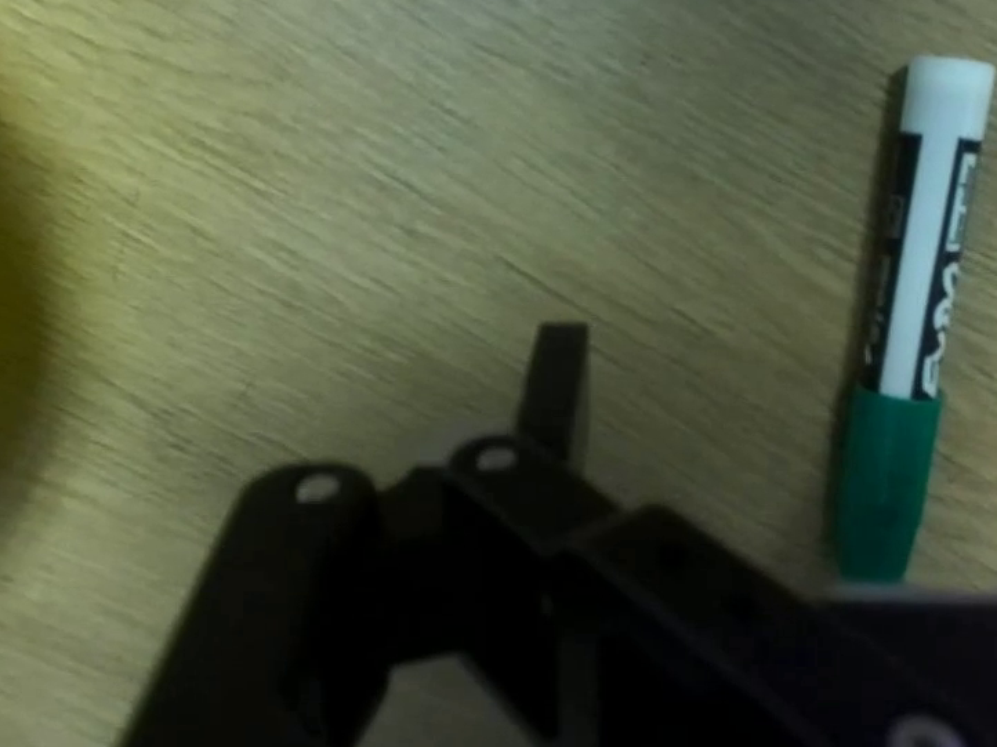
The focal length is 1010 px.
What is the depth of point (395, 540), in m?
0.112
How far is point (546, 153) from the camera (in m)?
0.236
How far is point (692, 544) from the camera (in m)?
0.094
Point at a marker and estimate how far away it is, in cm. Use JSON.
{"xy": [895, 401], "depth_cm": 23.5}
